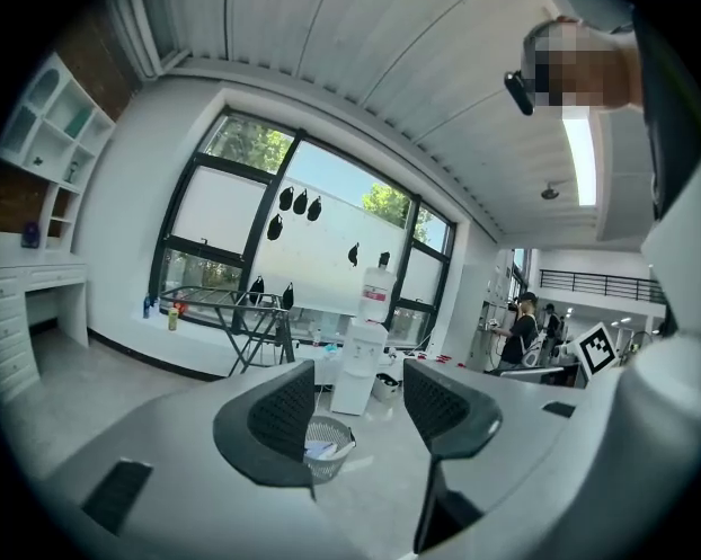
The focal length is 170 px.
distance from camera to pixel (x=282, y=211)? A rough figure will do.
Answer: 158 cm
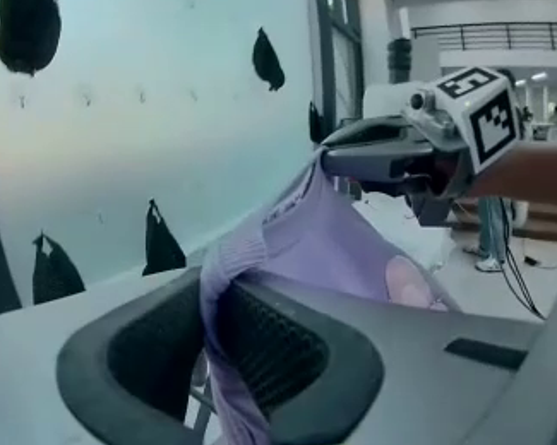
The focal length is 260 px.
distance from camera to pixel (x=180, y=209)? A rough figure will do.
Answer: 78 cm
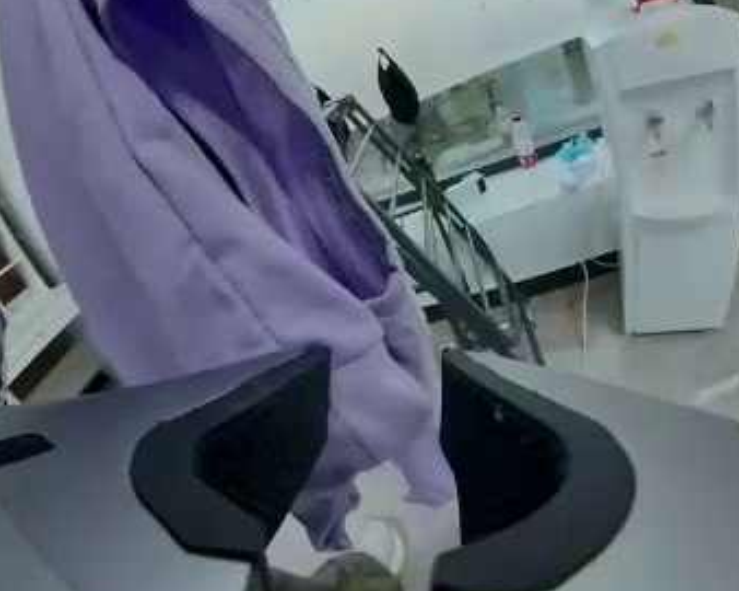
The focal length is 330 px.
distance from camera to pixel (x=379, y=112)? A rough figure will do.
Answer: 113 cm
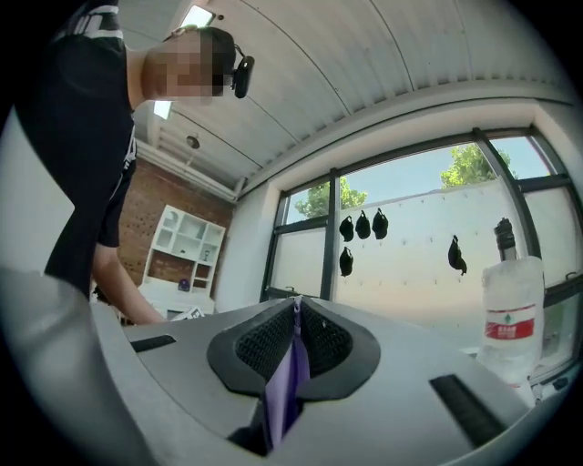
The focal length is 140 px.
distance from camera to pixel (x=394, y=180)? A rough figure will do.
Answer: 113 cm
